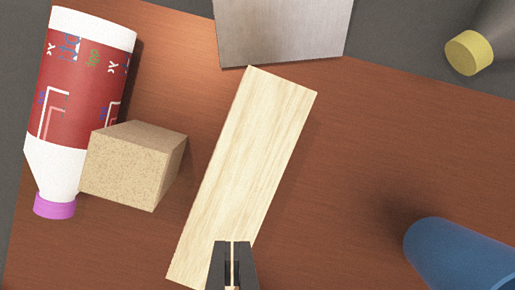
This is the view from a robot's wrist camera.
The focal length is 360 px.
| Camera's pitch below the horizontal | 81° |
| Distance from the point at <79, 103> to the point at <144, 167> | 7.6 centimetres |
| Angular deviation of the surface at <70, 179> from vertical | 44° |
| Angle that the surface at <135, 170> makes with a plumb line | 90° |
